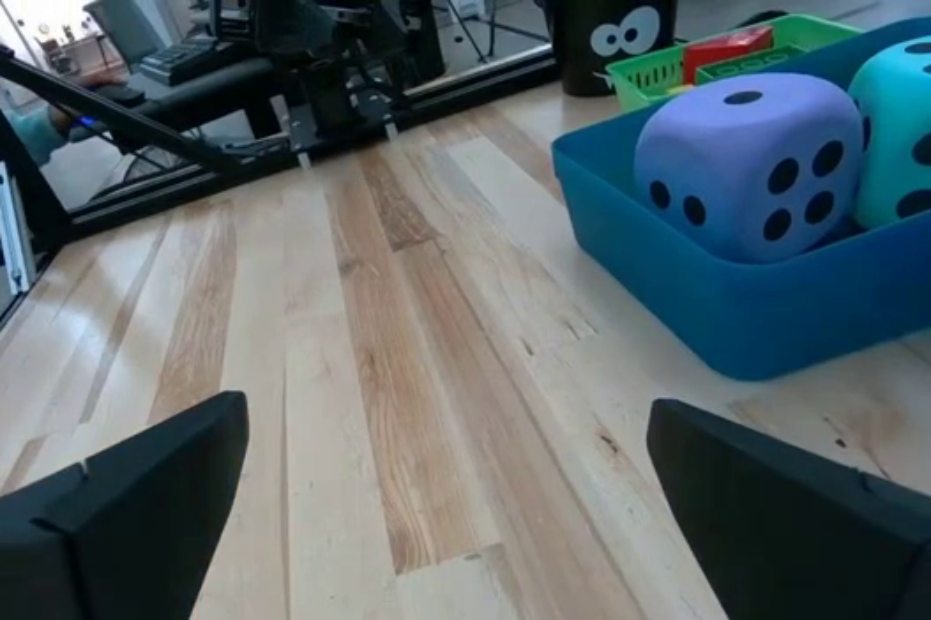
[request] Tell me which is closer to the gripper: the small blue basket seen at column 767, row 318 or the cyan dotted die seen at column 908, row 80. Format: JSON
[reply] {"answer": "small blue basket"}
[request] The gripper should point straight at the purple die seen at column 751, row 143. How far must it move in each in-plane direction (centimeters)? No need to be exact. Format: JSON Use signs: + is right and up.
[reply] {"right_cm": 15, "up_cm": 4}
[request] With 8 centimetres more along my pointing direction, would I still be short of the purple die seen at column 751, row 143? Format: JSON
[reply] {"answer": true}
